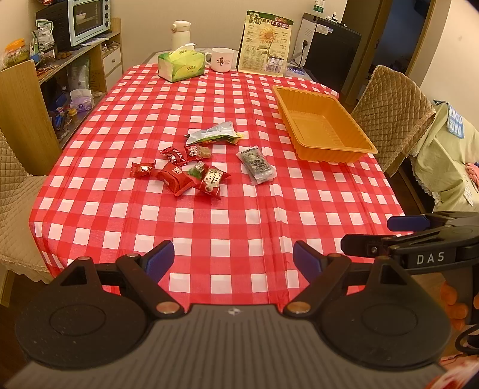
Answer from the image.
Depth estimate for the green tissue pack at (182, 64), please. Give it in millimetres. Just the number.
626
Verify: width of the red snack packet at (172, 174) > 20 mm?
yes
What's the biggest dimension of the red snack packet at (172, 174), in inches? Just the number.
2.2
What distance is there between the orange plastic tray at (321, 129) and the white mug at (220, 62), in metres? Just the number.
0.439
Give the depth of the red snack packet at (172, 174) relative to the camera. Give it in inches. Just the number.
14.5
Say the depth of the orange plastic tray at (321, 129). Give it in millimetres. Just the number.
589
